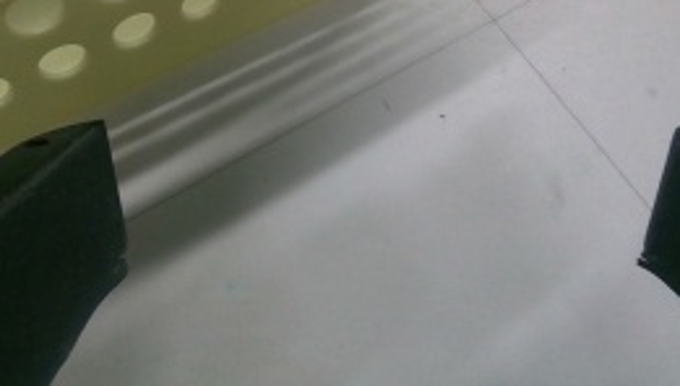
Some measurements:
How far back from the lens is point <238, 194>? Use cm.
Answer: Roughly 12.8 centimetres
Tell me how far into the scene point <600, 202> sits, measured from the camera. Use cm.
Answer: Roughly 14.0 centimetres
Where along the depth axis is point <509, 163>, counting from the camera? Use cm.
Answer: Roughly 14.0 centimetres
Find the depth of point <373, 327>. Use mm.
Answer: Roughly 122 millimetres
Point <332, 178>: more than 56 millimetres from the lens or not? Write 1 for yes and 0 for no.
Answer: 1
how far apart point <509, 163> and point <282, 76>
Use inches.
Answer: Roughly 2.4 inches
